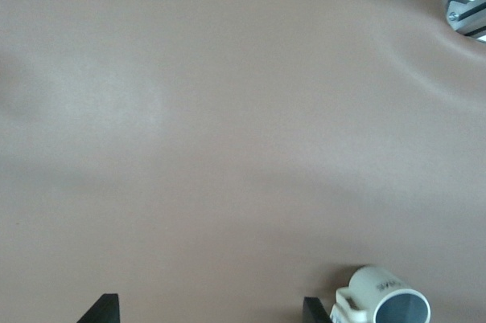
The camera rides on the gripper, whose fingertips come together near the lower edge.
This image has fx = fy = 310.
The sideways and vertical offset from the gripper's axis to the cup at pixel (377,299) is 22 cm right and 11 cm down.
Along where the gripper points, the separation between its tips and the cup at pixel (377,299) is 28 cm.
